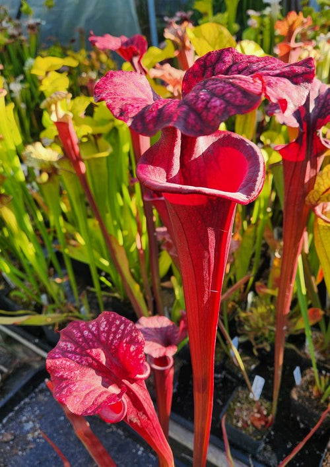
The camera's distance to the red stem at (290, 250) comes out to 22.7 in.
